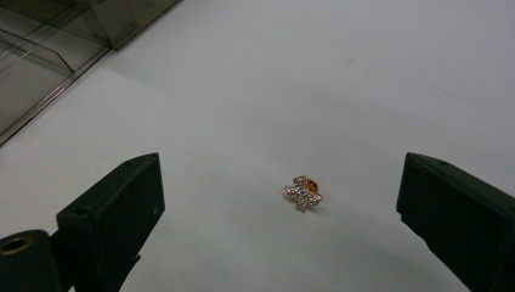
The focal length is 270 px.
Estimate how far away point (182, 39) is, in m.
0.204
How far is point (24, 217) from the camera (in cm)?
13.1
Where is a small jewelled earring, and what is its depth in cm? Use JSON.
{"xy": [304, 194], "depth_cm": 12.3}
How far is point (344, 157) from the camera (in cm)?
14.1
